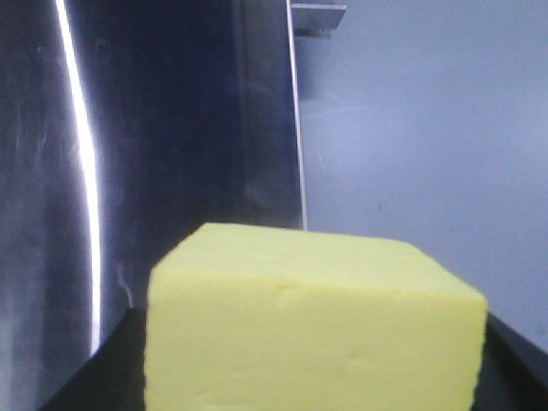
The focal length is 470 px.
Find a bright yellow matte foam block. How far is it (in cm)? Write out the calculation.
Pixel: (297, 341)
Endpoints: (148, 339), (483, 339)
Size in pixels = 483 − 148 = 335 px
Actual size ≈ 5.7 cm
Distance from the camera = focal length × actual size / size in pixels = 470 × 5.7 / 335 = 8.0 cm
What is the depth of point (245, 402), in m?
0.081
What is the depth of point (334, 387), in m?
0.082
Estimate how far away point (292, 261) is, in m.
0.090
